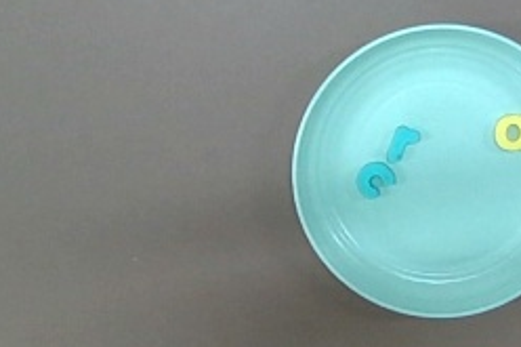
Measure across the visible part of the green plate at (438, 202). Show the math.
Physical size: about 19.6 cm
Opposite edges: (442, 26), (442, 316)
Size in pixels = 316 - 26 = 290 px
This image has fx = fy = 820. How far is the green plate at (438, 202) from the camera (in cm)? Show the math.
Depth = focal length * physical size / size in pixels = 820 * 19.6 / 290 = 55.4 cm
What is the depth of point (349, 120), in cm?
55.0
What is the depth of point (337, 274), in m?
0.545
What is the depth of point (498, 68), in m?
0.542
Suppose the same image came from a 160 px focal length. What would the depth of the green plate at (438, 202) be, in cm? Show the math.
Depth = focal length * physical size / size in pixels = 160 * 19.6 / 290 = 10.8 cm
